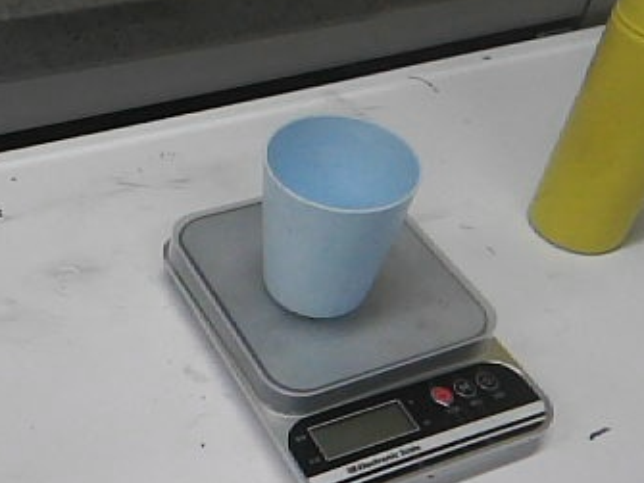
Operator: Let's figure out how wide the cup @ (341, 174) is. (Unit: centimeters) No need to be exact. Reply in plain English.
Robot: In reality, the cup @ (341, 174) is 7 centimeters wide.
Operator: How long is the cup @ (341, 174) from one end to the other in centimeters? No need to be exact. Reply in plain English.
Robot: The longest visible dimension of the cup @ (341, 174) is 10 centimeters.
